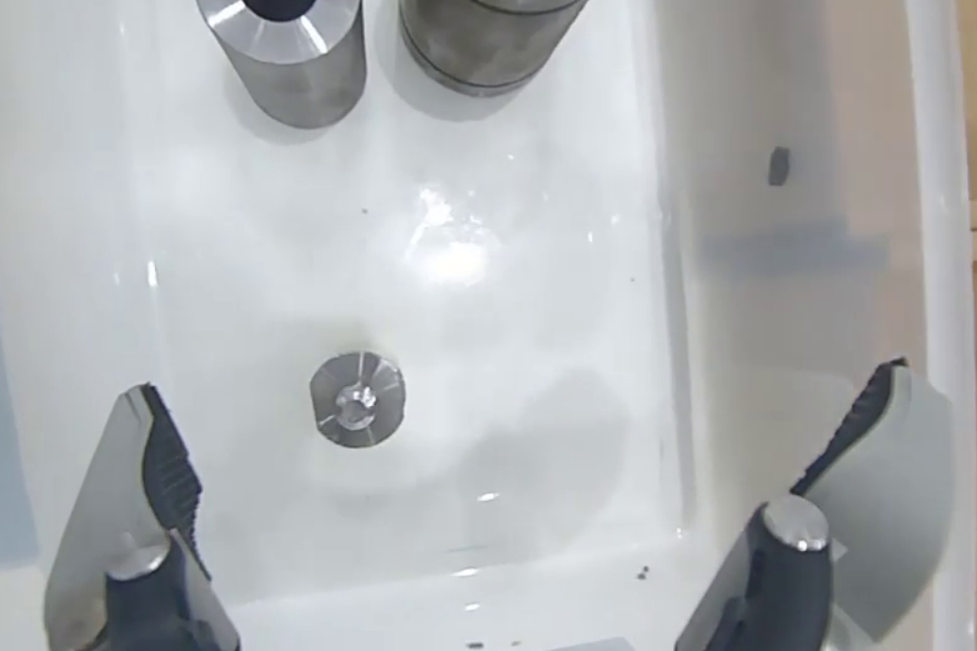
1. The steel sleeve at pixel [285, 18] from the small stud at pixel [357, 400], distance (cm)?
approx. 9.3cm
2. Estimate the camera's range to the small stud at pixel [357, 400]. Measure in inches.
approx. 5.9in
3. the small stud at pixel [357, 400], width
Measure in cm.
approx. 2.3cm
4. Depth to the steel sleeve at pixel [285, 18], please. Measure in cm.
approx. 13.9cm
